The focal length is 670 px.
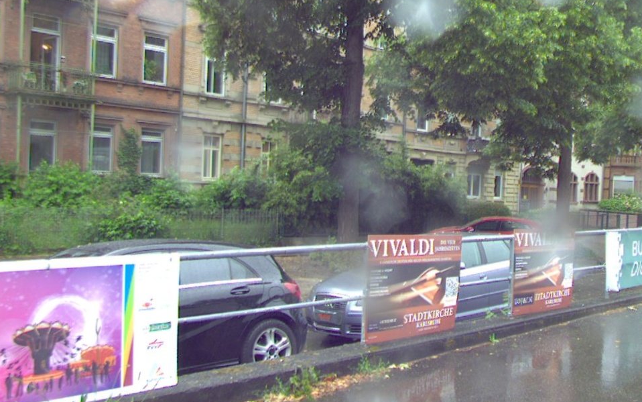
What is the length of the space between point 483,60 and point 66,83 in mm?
16819

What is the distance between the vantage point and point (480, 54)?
1167cm

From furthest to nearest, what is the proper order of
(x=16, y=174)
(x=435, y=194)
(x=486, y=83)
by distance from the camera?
(x=435, y=194) > (x=16, y=174) > (x=486, y=83)

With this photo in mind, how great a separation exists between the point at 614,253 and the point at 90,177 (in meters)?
18.8

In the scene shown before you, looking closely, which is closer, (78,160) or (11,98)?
(11,98)

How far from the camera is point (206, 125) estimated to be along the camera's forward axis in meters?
28.5

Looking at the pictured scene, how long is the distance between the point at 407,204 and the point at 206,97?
9.63m

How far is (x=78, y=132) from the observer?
25128 mm

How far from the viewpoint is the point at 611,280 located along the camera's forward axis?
306 inches

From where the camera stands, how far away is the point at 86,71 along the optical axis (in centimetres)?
2373

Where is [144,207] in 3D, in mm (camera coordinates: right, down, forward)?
(-6189, 215, 23750)

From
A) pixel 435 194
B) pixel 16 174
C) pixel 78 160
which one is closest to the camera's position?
pixel 16 174

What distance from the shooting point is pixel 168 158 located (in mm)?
27483

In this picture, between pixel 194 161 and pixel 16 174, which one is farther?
pixel 194 161

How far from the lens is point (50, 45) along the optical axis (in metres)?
25.0

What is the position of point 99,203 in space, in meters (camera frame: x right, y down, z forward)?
(-6.43, 0.07, 19.69)

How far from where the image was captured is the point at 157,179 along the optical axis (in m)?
23.9

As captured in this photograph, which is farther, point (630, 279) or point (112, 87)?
point (112, 87)

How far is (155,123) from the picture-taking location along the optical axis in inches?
1065

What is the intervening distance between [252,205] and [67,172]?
20.2 feet

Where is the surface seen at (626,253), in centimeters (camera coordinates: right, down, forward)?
(378, 62, 805)

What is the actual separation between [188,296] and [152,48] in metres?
22.4

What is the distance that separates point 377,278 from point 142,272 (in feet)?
6.57
